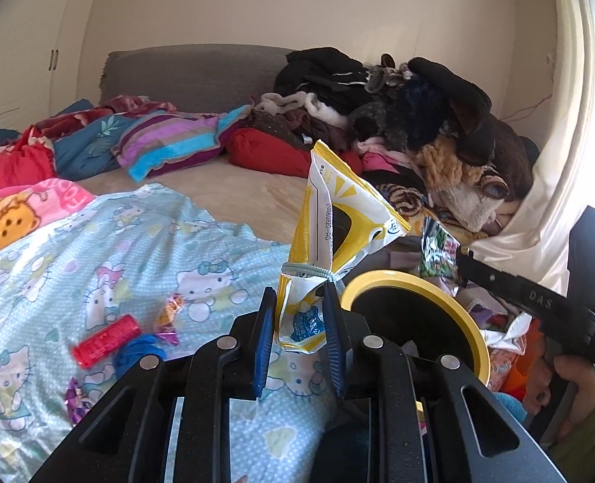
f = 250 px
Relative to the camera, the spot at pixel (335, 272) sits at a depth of 0.127 m.
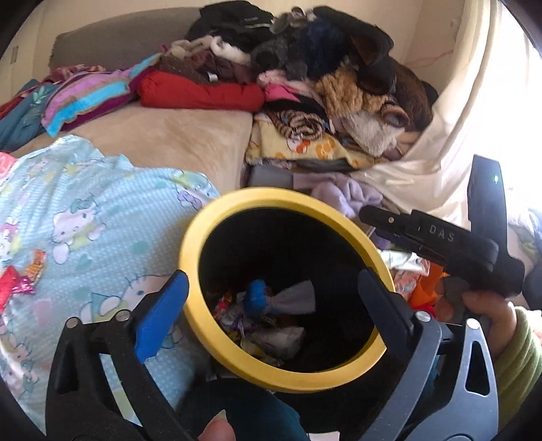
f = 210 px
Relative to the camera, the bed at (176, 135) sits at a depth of 0.470 m.
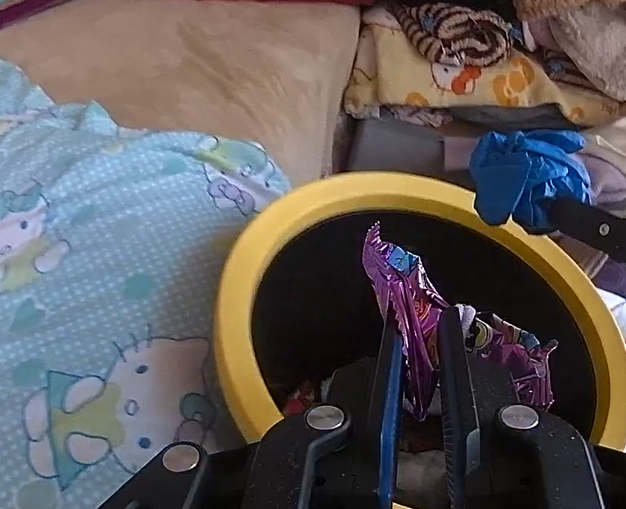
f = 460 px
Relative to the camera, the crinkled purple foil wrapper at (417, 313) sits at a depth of 0.116 m.
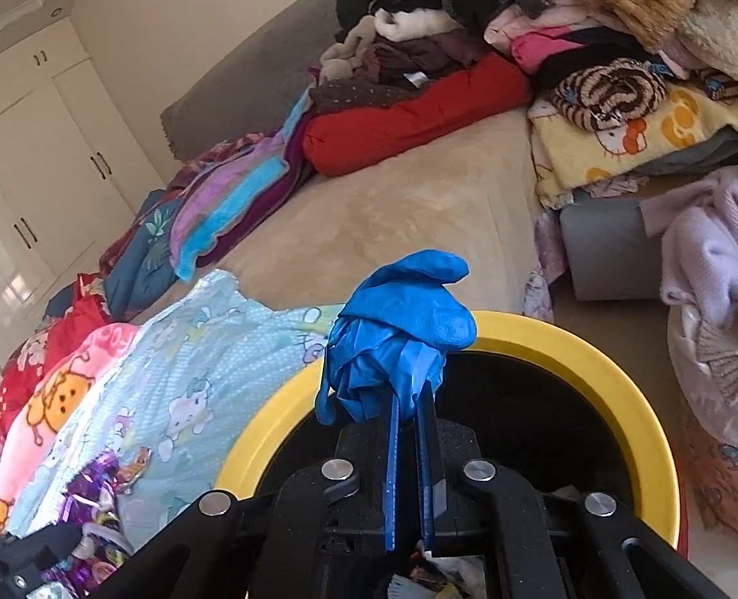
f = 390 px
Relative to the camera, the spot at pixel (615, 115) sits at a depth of 0.516 m.
